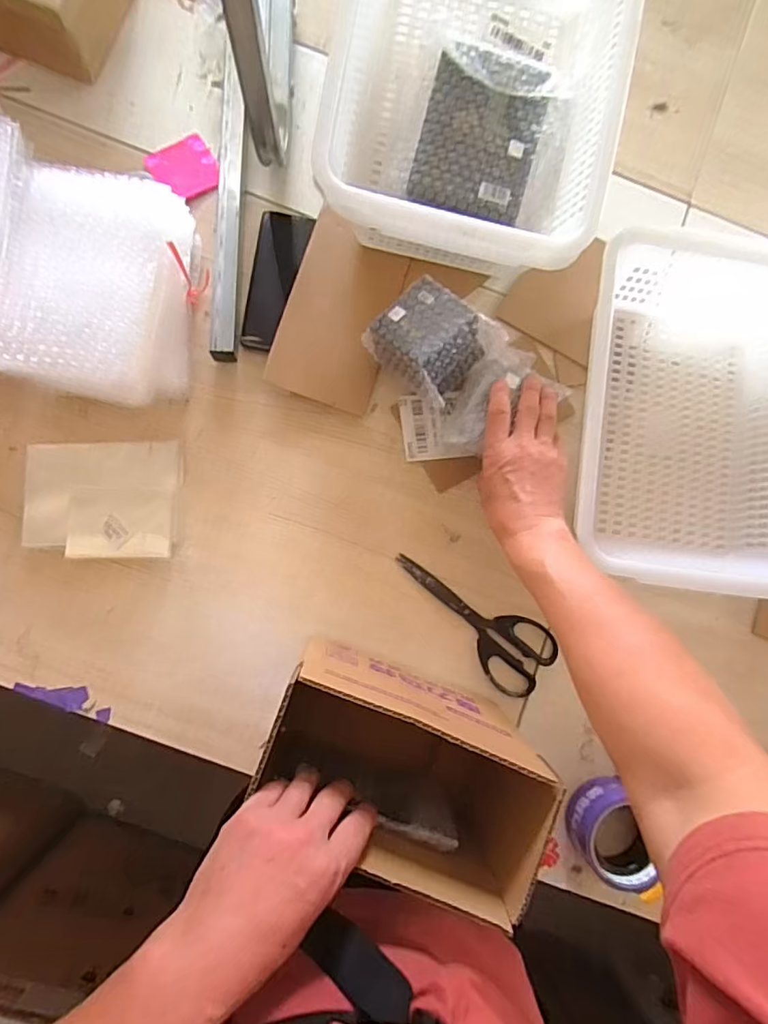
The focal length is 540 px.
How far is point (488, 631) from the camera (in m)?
0.585
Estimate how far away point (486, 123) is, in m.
0.527
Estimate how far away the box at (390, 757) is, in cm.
47.5
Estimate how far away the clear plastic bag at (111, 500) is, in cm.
56.9
